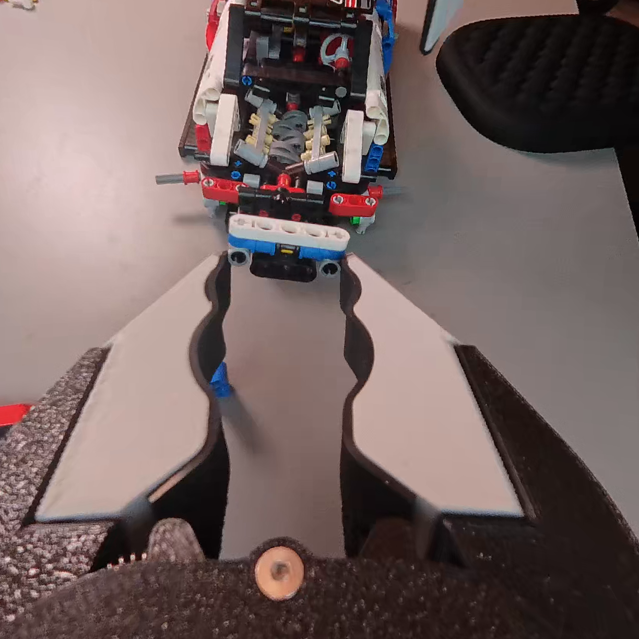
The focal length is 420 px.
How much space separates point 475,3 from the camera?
0.357 metres

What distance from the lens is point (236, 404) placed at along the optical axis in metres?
0.182

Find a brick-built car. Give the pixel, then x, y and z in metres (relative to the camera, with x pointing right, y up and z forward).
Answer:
(293, 73), at (-0.015, 0.125, 0.208)

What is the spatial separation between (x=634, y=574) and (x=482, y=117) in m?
0.280

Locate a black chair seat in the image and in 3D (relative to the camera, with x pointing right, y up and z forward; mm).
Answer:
(569, 78), at (167, 164, 289)

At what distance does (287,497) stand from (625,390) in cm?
16.6

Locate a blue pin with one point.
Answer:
[221, 379]

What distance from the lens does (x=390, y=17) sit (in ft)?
0.854

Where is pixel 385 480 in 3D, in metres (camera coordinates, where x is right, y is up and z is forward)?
(0.010, -0.026, 0.070)

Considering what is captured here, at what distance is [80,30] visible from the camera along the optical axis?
0.282 meters

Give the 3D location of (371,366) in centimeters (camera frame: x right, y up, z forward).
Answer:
(1.1, -1.0, 9.5)

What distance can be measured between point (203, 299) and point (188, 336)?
0.015 m

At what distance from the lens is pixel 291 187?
20.5 centimetres

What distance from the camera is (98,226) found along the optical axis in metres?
0.213

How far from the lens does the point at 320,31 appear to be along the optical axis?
21.1 cm

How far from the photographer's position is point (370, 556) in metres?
0.059

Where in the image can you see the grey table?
[11, 181]
